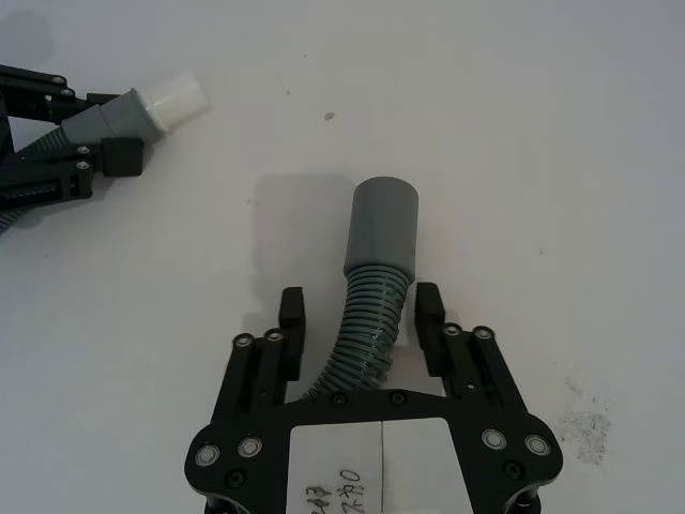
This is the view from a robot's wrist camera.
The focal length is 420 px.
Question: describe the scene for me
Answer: Two black grippers are over a pale, slightly marked surface. The one at the bottom has its fingers open around a grey hose with a plain cuff on its end. The one at upper left is holding another grey hose end with a white piece at its tip.

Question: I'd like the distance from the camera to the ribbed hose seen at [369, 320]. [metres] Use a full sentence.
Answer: From the lens, the ribbed hose seen at [369, 320] is about 0.154 meters away.

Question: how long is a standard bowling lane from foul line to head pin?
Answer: It's 60 feet, about 18.3 m.

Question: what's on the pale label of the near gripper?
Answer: dark handwriting

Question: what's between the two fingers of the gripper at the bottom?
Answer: a grey corrugated hose

